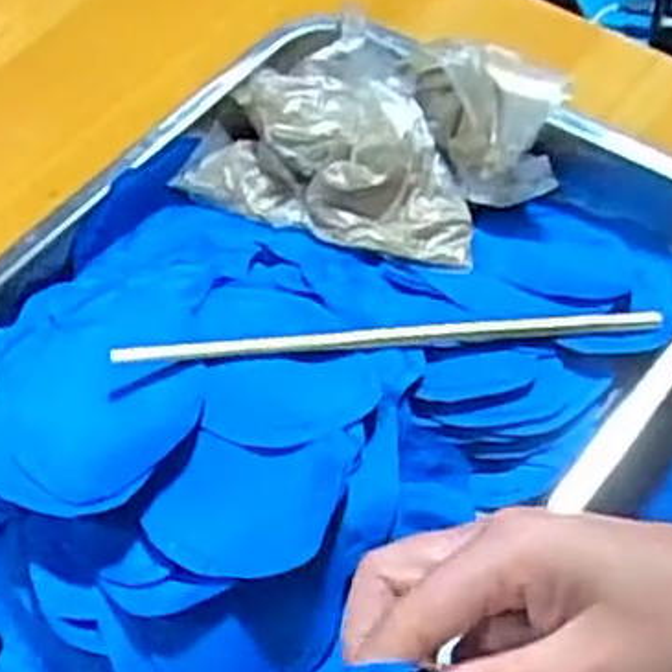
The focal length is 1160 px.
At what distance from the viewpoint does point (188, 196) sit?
0.563 metres

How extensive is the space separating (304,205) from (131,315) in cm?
11.2

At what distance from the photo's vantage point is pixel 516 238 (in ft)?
1.783

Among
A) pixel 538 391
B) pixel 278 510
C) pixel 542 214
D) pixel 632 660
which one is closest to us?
pixel 632 660

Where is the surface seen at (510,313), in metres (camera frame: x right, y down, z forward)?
(0.076, -0.010, 0.498)

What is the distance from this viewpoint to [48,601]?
40.3 centimetres

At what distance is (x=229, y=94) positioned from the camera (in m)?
0.585

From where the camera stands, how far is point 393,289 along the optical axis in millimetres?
503

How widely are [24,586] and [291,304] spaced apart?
151mm

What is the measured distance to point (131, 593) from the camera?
0.399 m

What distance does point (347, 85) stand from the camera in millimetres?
570

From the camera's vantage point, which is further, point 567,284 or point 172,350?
point 567,284

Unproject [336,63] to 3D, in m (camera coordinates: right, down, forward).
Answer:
(0.000, -0.138, 0.585)

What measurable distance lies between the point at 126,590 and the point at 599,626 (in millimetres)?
169

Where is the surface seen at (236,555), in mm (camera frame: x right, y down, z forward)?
(-34, 76, 401)

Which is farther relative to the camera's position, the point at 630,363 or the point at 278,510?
the point at 630,363

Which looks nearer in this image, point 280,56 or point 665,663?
point 665,663

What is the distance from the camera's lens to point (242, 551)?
40.3 centimetres

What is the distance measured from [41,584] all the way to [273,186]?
22.8 cm

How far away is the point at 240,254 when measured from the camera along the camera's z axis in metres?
0.520

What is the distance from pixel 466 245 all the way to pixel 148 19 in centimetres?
34.8

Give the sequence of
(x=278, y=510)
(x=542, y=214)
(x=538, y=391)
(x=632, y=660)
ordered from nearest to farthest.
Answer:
(x=632, y=660)
(x=278, y=510)
(x=538, y=391)
(x=542, y=214)

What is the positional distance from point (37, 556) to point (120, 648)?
0.160 ft
